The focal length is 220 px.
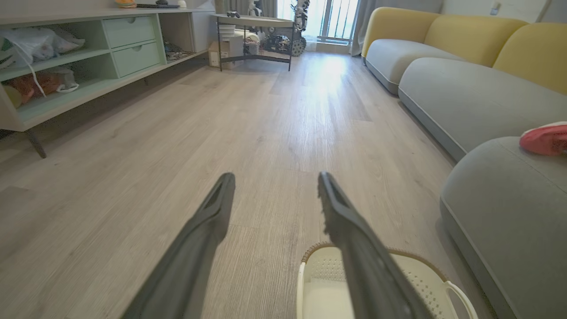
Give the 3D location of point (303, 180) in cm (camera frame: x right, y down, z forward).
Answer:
(8.9, 11.2, 87.7)

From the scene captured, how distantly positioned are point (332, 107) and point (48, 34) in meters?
1.551

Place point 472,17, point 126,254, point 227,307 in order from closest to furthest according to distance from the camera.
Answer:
point 227,307
point 126,254
point 472,17

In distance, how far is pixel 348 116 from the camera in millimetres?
1424

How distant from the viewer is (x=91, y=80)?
1178 mm

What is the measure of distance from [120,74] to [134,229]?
40.14 inches

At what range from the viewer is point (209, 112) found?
1.354 metres

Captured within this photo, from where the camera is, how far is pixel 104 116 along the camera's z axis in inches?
48.92

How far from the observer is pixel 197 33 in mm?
1889

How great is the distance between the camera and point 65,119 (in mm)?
1183

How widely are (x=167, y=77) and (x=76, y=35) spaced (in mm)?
810

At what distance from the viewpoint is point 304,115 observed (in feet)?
4.575

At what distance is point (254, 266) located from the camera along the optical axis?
0.572 m

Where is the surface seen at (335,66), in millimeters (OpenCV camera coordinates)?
(664, -1057, 2652)

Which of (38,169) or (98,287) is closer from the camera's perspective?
(98,287)

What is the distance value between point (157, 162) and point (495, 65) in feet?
7.288

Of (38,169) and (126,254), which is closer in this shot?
(126,254)

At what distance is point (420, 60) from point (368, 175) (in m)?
1.096

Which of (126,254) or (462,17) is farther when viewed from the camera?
(462,17)

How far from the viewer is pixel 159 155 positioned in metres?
0.955

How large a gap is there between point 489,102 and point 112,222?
1.439 meters

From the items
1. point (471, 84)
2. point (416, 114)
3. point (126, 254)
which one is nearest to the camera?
point (126, 254)

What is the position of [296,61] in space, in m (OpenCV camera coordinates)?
(0.185, -1.151, 2.738)
